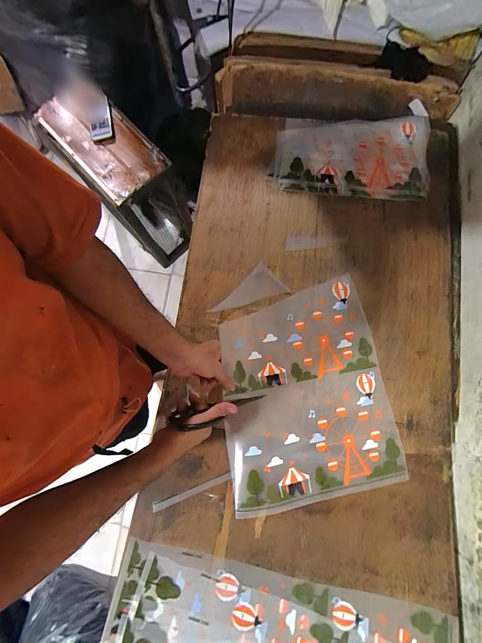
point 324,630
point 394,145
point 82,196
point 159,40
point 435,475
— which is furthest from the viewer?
point 159,40

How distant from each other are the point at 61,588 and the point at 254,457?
1.284m

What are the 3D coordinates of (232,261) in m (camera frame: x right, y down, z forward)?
(-0.019, -0.141, 0.624)

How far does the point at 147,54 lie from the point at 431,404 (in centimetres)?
177.4

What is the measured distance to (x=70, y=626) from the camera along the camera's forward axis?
0.989 metres

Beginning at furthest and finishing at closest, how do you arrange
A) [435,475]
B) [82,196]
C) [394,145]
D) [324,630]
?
[394,145], [435,475], [324,630], [82,196]

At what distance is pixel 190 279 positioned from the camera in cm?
61.8

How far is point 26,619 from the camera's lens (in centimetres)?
105.5

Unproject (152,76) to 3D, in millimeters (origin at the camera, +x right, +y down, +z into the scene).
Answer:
(-441, -1224, 1331)

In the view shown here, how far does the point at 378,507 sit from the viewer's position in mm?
517

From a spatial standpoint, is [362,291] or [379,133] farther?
[379,133]

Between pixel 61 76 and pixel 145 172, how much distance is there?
0.703m

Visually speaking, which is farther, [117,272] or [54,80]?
[54,80]

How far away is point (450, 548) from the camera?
50.3cm

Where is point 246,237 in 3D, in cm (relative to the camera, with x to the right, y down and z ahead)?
(1.4, -20.2, 64.2)

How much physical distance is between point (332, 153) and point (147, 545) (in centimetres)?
94.0

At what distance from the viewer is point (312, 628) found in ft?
1.518

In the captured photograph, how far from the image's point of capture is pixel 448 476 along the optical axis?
0.547 m

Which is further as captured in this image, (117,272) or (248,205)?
(248,205)

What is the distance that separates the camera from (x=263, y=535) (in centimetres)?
49.8

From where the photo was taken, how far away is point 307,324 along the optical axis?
59.1 centimetres

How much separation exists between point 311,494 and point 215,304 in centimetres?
43.1

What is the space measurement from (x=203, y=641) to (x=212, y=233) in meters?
0.779
